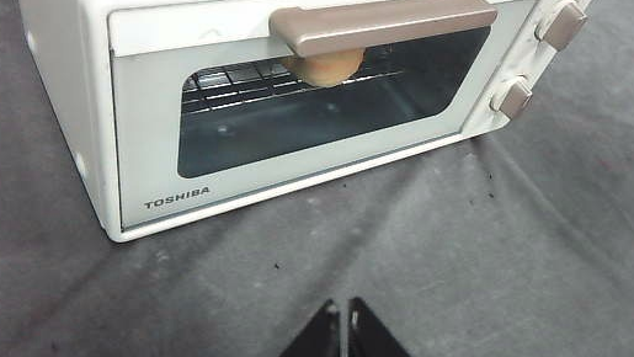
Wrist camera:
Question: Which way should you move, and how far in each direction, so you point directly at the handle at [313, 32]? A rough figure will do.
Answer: 15 mm left, 45 mm up

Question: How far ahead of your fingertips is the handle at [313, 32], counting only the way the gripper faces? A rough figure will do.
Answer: 157 mm

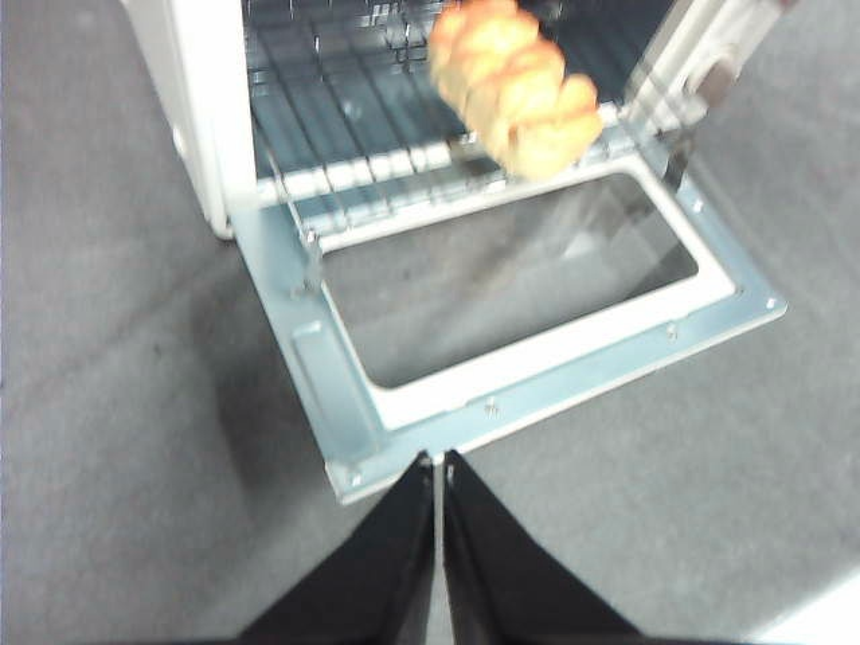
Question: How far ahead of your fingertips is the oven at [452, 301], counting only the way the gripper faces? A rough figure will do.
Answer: 246 mm

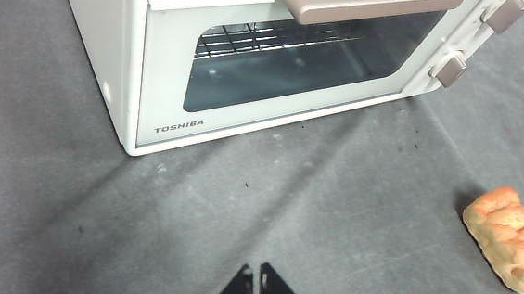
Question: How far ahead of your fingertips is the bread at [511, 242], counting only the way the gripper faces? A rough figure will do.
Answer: 239 mm

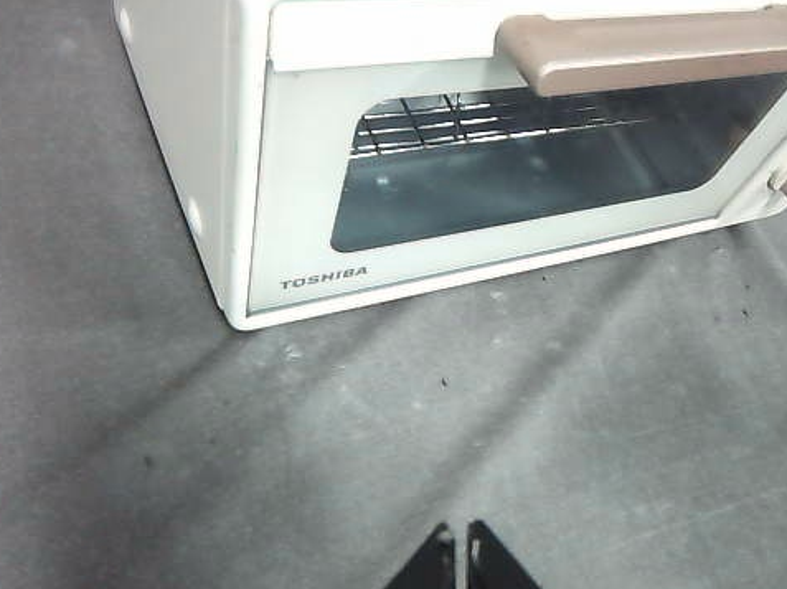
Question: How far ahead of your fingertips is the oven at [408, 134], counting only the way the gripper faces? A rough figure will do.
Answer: 342 mm

